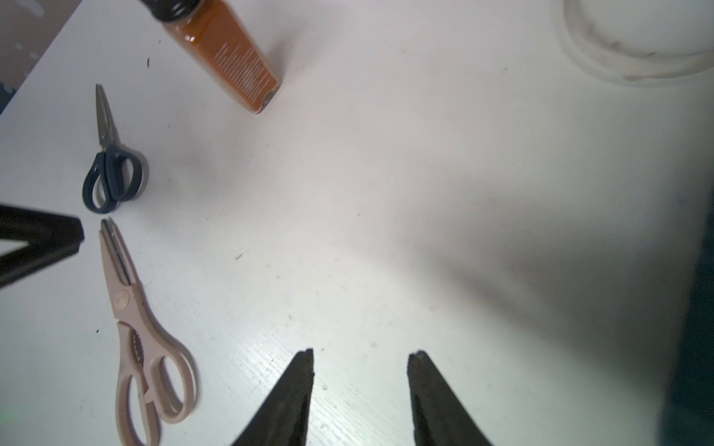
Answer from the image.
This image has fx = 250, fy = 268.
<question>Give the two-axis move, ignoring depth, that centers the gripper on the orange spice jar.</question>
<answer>104mm to the left and 123mm up, roughly.</answer>
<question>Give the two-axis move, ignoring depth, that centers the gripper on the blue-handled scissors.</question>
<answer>265mm to the left and 14mm up, roughly.</answer>
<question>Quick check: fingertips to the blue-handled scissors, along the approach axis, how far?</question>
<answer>Estimated 189mm.</answer>
